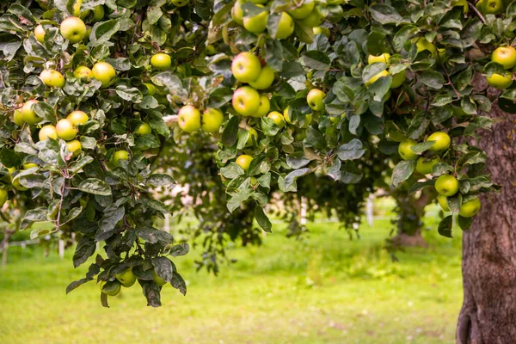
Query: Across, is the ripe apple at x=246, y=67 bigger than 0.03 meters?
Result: Yes.
